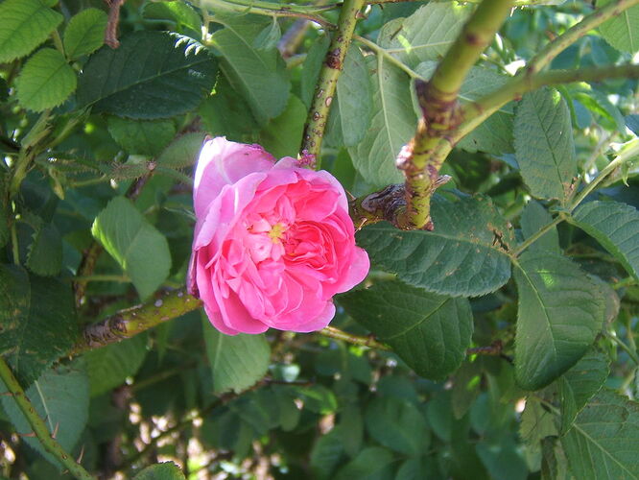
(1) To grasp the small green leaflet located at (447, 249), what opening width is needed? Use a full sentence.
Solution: The width of the small green leaflet located at (447, 249) is 0.034 m.
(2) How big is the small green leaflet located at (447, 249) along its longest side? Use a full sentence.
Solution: At full length, the small green leaflet located at (447, 249) measures close to 0.053 m.
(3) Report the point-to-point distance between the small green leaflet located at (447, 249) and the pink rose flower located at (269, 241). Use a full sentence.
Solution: In the real scene, the small green leaflet located at (447, 249) and the pink rose flower located at (269, 241) are separated by 0.070 m, point to point.
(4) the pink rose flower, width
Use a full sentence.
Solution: The breadth of the pink rose flower is about 0.070 m.
